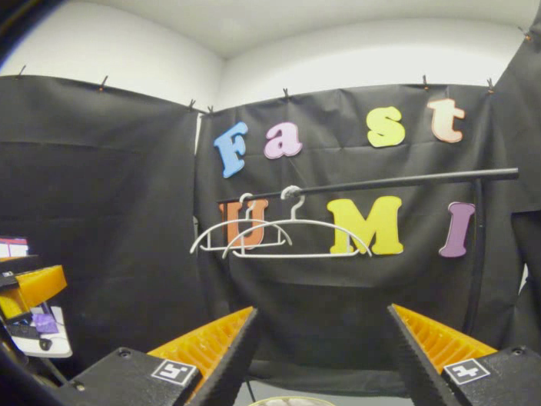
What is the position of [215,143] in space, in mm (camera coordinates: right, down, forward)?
(-370, -436, 1553)

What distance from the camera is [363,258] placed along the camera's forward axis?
3.495ft

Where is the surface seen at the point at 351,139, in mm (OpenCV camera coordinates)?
(415, -387, 1219)

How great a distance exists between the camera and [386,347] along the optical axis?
3.146ft

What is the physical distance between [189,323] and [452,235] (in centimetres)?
151.1

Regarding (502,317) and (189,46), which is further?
(189,46)

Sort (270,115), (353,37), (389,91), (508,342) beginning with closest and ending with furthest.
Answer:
(508,342) → (389,91) → (270,115) → (353,37)

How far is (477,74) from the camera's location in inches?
44.96

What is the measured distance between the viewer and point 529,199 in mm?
645

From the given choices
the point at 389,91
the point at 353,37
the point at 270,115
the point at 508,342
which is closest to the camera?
the point at 508,342

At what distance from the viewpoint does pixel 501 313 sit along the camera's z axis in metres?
0.69

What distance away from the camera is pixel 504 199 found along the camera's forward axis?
0.79 m

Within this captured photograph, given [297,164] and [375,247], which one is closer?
[375,247]

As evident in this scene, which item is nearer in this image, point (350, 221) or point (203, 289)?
point (350, 221)

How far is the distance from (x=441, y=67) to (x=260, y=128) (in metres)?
1.52

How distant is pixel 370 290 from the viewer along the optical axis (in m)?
1.03

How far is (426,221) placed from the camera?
974 millimetres

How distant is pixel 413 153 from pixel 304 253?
2.623 ft

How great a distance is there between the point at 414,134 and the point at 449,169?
11.09 inches

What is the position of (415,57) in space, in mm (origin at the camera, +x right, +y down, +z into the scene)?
(1081, -1395, 1429)

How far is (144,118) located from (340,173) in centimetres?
119.0

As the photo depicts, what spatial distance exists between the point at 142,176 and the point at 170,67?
1.44 m

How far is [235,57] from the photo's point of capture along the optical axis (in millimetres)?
2356
